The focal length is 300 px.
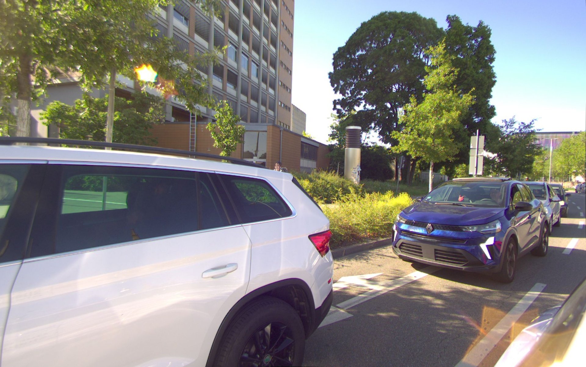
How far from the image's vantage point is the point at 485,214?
4605 mm

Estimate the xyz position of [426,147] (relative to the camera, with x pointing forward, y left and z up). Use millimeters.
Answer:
(11977, -5432, 1231)

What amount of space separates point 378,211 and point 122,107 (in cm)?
2092

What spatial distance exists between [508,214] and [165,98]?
18.7 ft

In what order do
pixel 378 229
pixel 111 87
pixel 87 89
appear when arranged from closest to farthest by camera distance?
1. pixel 111 87
2. pixel 87 89
3. pixel 378 229

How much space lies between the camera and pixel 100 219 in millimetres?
2636

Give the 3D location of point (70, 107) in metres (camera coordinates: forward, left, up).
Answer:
(19.86, 14.31, 4.59)

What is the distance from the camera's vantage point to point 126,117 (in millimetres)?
20250

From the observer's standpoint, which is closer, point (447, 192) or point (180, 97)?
point (180, 97)

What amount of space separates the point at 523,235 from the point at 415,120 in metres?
6.71

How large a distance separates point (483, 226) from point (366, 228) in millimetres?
3198

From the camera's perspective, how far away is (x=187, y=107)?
4674 millimetres

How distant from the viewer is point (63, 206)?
1422 mm

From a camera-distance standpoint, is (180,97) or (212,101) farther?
(212,101)

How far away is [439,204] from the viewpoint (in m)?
5.30

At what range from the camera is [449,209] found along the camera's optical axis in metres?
4.90

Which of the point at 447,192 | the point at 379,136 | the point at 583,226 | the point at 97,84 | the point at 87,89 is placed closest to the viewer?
the point at 97,84

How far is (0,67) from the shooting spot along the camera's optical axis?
155 inches

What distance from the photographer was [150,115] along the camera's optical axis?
20451 millimetres

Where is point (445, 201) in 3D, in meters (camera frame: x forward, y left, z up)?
(5.60, -2.88, -0.38)

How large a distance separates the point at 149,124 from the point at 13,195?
22304 mm

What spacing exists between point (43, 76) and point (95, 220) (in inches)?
106

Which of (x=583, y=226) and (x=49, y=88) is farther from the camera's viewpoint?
(x=583, y=226)
